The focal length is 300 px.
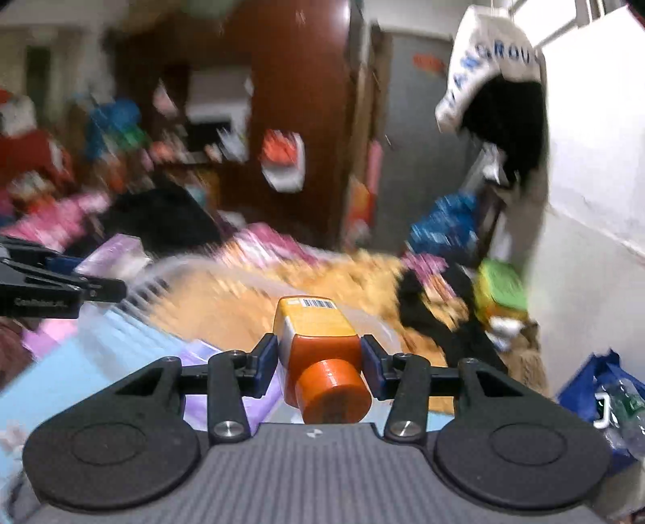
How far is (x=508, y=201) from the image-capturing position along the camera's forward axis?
1.163 metres

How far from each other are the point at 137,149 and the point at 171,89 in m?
0.756

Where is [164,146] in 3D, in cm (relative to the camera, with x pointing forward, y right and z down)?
(269.9, -164.0, -130.2)

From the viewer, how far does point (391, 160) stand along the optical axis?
244.6cm

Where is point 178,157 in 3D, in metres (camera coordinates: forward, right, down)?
(2.670, -1.431, -1.128)

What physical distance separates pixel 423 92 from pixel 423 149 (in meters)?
0.512

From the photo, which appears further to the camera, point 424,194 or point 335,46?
point 424,194

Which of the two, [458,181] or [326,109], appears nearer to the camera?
[326,109]

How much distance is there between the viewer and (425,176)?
7.970ft

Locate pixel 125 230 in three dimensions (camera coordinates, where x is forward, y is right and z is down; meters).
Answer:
(1.114, -0.845, -0.167)

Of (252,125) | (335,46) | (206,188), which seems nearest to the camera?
(335,46)

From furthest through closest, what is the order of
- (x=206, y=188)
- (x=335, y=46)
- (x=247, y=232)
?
(x=206, y=188) → (x=335, y=46) → (x=247, y=232)

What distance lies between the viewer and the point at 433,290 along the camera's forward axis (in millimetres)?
1095

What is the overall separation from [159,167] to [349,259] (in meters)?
2.499

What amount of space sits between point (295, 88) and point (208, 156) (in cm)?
109.5

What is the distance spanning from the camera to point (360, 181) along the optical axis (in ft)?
8.492

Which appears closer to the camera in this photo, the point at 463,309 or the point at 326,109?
the point at 463,309

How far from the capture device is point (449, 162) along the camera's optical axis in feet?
7.657

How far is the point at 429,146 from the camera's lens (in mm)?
2319

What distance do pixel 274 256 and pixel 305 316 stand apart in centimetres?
113.5

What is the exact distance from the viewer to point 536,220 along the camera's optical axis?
957 millimetres

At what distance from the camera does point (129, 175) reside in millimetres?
2512

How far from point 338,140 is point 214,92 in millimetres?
1666
